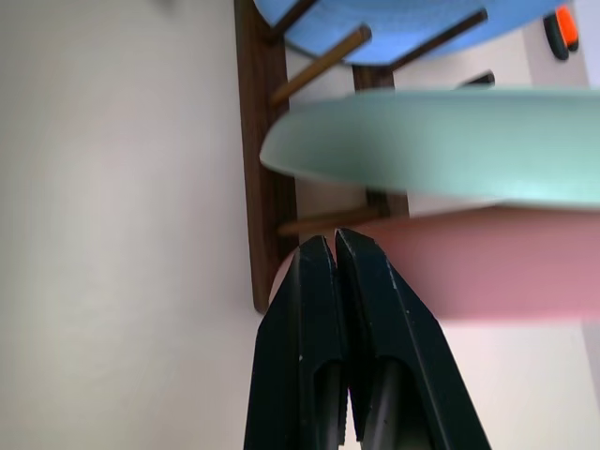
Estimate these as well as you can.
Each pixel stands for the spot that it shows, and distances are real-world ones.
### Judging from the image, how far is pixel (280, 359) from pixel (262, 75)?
Roughly 0.170 m.

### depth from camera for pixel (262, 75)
Roughly 0.196 m.

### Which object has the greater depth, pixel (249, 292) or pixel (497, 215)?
Pixel (249, 292).

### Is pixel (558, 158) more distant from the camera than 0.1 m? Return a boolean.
False

